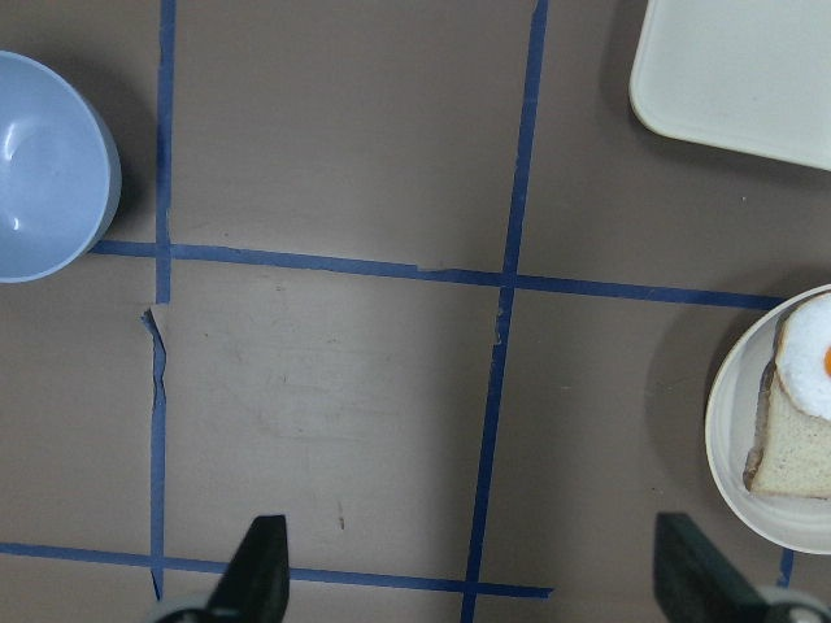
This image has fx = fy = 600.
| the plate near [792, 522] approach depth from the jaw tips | 269 millimetres |
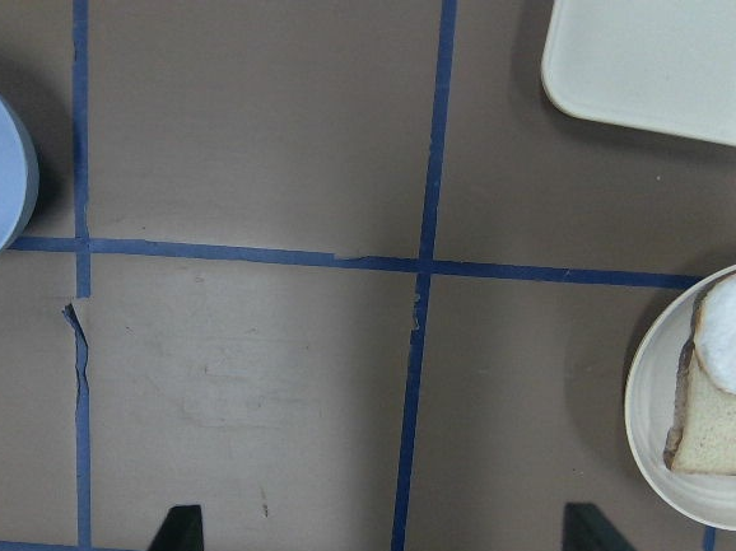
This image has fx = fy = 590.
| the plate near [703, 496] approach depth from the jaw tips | 264 millimetres |
